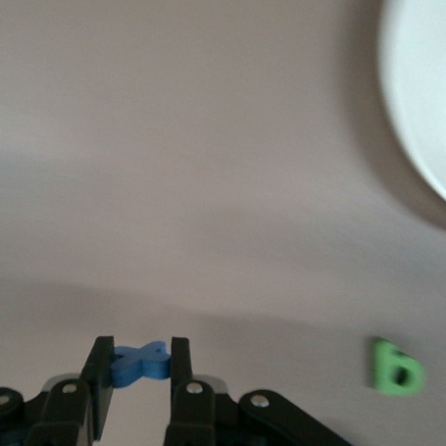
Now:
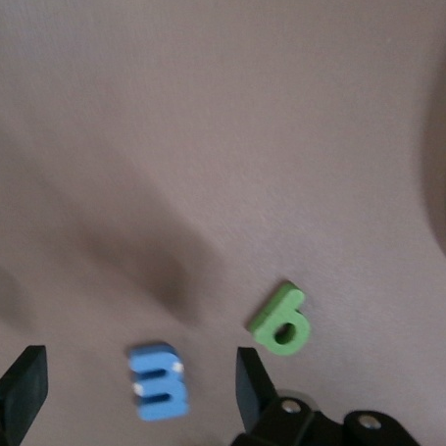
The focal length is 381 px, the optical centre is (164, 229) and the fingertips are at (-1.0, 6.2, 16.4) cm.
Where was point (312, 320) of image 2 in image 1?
[419, 365]
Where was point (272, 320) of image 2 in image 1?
[387, 368]
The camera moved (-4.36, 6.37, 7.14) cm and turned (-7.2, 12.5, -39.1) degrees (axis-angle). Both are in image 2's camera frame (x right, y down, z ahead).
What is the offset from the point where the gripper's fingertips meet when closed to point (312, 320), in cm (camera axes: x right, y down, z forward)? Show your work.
In image 1: (419, 365)
Lens distortion: small
With the camera's turn undone = (419, 365) rotated by (7.2, -12.5, 39.1) degrees = (204, 394)
Shift in x = 204 − 312 = -108 px
Pixels from centre = 204 − 164 = 40 px
Depth = (focal length × move right − pixels from centre × move ahead) / shift = (381 × (-4.36) − 40 × 7.14) / (-108) = (-1661.16 − 285.6) / (-108) = -1946.76 / (-108) = 18.0 cm
Right of the camera = (x − centre x) × depth / focal length = (312 − 164) × 18.0 / 381 = 7.0 cm
Down from the camera = (y − centre y) × depth / focal length = (320 − 229) × 18.0 / 381 = 4.3 cm
Offset = (right, down, depth) − fingertips = (7.0, 4.3, 18.0) − (-1.0, 6.2, 16.4) = (8.0, -1.9, 1.6) cm
If I closed now, would that point be between the fingertips? no
